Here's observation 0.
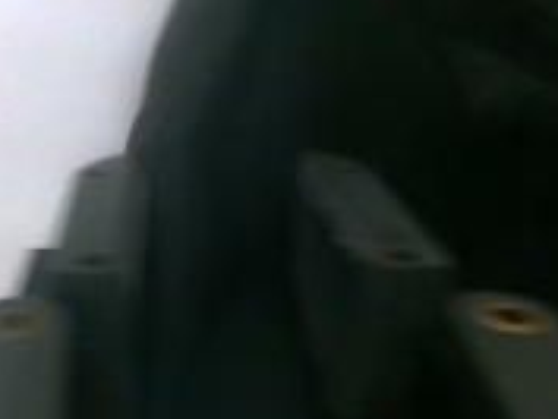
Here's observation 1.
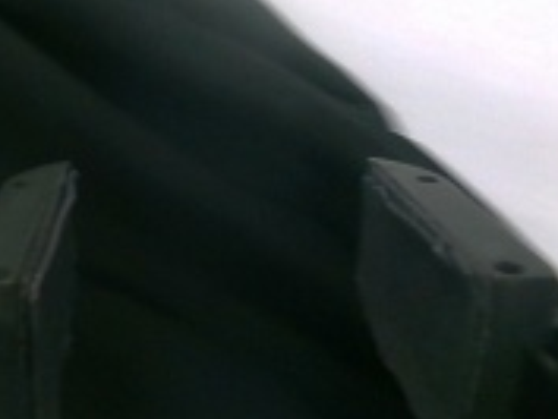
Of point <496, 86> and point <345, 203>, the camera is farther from point <496, 86>.
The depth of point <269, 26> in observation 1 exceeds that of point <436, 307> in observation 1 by 95 millimetres.
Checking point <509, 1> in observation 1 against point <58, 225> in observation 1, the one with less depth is point <58, 225> in observation 1.
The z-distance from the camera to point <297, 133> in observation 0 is 141 millimetres.
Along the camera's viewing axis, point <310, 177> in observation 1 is 152 millimetres out.
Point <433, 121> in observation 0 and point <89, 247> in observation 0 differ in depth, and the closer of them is point <89, 247> in observation 0.
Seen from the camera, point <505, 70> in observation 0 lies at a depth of 182 millimetres.
